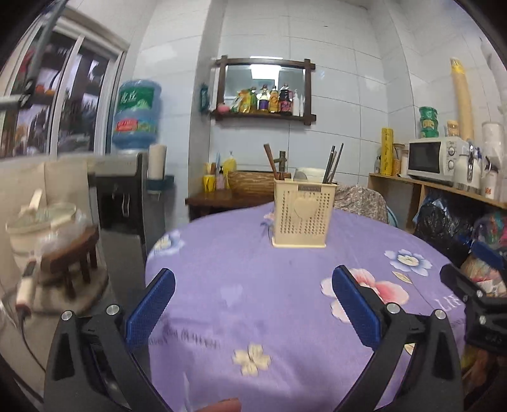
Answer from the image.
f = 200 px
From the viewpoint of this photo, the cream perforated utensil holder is 42.9 cm away.
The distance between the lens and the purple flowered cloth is 26.1 cm.
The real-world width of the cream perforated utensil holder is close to 13.6 cm.
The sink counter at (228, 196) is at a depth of 109.0 cm.
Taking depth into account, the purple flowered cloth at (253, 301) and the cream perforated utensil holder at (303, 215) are 23.4 cm apart.
